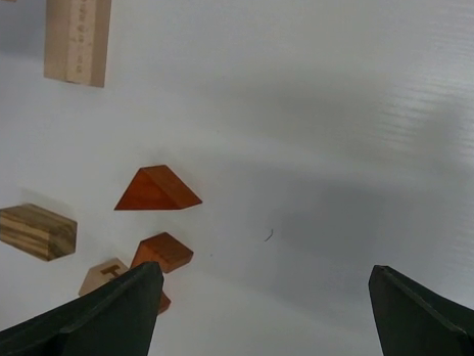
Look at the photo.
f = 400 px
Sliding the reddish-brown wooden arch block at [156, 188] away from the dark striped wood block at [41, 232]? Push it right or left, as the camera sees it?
right
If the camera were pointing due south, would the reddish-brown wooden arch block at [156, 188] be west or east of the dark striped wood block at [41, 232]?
west
